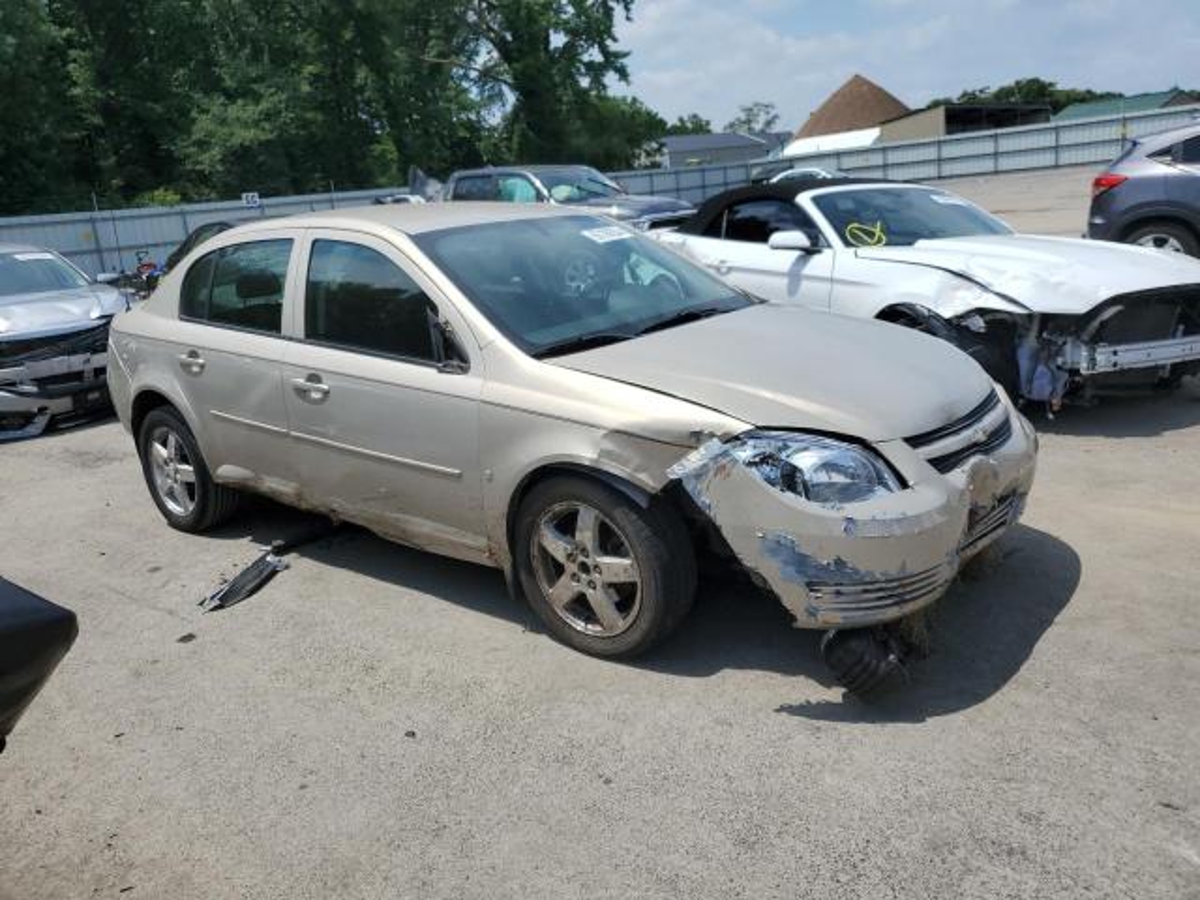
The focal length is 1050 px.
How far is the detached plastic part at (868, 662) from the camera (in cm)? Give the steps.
Edge pixels: (823, 662), (904, 662)
Physical span ≈ 26.1 cm
Span in pixels = 904 − 823 = 81 px
Depth = focal length × physical span / span in pixels = 1050 × 26.1 / 81 = 338.3 cm
